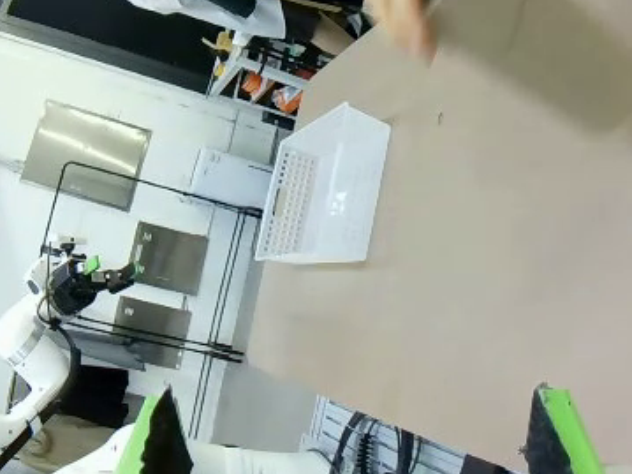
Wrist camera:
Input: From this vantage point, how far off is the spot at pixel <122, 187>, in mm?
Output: 4194 mm
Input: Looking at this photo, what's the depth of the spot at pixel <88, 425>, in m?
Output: 3.828 m
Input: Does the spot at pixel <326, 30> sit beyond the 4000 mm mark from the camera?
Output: no
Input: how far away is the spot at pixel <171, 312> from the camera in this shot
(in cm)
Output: 421.1 cm
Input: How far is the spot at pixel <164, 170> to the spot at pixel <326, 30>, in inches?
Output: 80.0 in
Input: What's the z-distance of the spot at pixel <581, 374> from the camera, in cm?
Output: 44.4 cm
